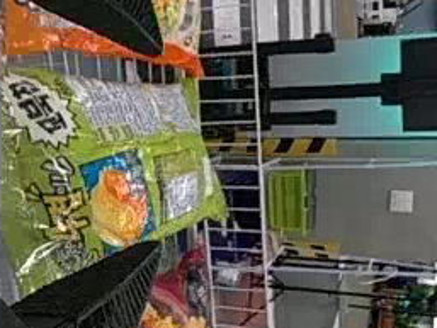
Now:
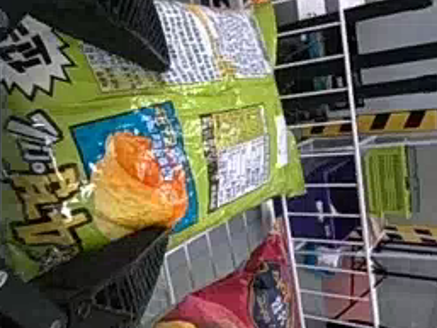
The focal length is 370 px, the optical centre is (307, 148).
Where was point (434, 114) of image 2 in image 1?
[332, 142]
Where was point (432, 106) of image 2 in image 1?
[330, 135]
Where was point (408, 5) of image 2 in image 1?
[314, 49]
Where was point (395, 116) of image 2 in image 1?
[298, 142]
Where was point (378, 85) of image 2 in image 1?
[284, 114]
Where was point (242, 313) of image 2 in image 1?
[179, 295]
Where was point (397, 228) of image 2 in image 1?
[294, 244]
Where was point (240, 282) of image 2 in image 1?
[177, 277]
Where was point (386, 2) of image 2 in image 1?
[295, 42]
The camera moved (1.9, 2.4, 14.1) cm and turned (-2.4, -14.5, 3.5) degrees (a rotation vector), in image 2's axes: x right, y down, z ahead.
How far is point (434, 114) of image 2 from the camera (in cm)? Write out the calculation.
Match in image 1: (332, 142)
Lens distortion: small
Without the rotation = (332, 142) rotated by (2.4, 14.5, -3.5) degrees = (429, 121)
Parallax in y = 121 - 114 = 7 px, too small to triangulate
Estimated depth ≈ 187.2 cm
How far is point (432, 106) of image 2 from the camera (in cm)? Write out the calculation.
Match in image 1: (330, 135)
Lens distortion: small
Without the rotation = (330, 135) rotated by (2.4, 14.5, -3.5) degrees = (426, 114)
Parallax in y = 114 - 106 = 8 px, too small to triangulate
Estimated depth ≈ 187.7 cm
